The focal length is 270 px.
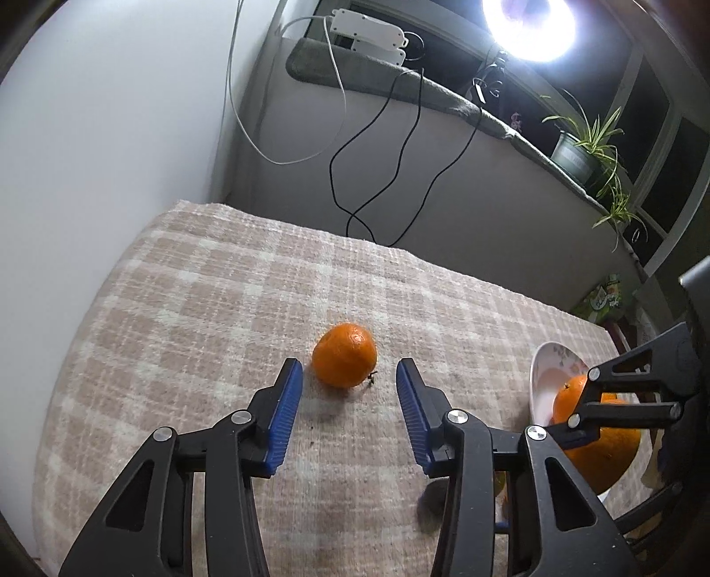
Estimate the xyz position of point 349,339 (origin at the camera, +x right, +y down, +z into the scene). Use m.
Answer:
(-0.001, 0.023, 0.144)

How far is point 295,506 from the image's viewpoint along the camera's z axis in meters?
0.103

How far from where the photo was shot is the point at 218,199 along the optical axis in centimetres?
42.7

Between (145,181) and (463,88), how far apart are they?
562 mm

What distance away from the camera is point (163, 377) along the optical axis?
12.1 centimetres

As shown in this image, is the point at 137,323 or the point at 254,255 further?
the point at 254,255

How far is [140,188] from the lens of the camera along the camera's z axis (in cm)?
17.3

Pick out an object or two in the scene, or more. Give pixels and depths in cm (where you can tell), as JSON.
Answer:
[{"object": "tangerine", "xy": [345, 355], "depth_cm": 14.1}, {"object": "plate", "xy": [538, 368], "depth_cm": 19.8}, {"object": "checked cloth", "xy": [199, 310], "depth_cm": 15.8}, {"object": "large orange", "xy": [617, 448]}, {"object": "bright lamp", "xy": [527, 26]}, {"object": "potted plant", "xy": [577, 150]}]

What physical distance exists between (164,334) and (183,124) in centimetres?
22.1

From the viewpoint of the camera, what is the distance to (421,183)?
479mm

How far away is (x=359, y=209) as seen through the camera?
20.01 inches

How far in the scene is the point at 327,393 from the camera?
0.506 feet

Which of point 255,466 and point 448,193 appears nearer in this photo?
point 255,466

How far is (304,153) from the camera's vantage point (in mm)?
432

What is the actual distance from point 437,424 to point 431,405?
0.010 metres

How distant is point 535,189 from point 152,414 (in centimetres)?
70.8

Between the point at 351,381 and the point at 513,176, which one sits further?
the point at 513,176

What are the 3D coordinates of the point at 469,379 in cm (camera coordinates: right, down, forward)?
(9.6, 6.7, 19.7)
